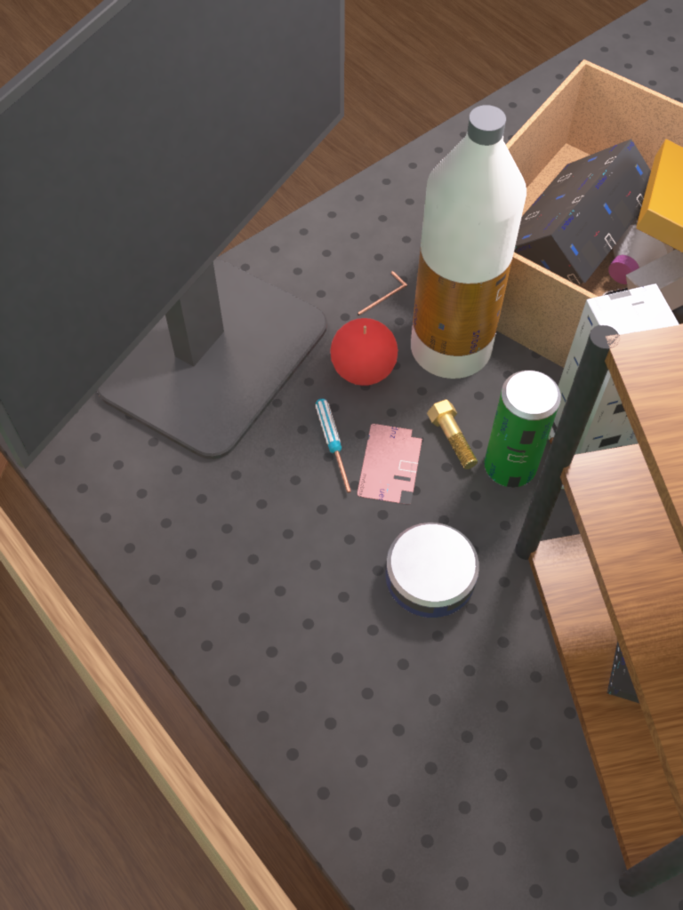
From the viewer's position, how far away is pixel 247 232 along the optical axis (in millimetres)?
2440

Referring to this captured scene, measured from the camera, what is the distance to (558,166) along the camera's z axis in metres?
1.237

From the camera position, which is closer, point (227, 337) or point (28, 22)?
point (227, 337)

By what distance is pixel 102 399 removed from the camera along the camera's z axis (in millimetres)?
1060

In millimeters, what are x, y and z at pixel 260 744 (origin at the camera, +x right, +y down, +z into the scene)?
(-71, 251, 886)

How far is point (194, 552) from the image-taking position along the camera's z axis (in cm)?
97.8

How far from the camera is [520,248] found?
107.2 cm

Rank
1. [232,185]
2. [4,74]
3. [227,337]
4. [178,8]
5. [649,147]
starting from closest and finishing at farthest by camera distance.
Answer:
[178,8], [232,185], [227,337], [649,147], [4,74]

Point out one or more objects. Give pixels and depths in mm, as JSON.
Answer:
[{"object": "card", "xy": [390, 464], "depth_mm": 1027}, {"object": "screwdriver", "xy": [331, 435], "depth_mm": 1031}]

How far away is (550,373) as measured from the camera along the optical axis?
1085 millimetres

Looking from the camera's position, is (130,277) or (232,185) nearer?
(130,277)

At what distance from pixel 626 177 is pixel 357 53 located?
1871mm

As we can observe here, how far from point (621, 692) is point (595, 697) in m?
0.023

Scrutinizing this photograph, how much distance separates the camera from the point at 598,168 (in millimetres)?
1093

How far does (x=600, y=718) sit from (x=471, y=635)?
5.24 inches

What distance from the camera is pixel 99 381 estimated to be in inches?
35.52

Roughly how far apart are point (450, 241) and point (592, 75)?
398 mm

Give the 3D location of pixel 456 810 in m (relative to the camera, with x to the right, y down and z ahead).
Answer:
(0.097, 0.299, 0.858)
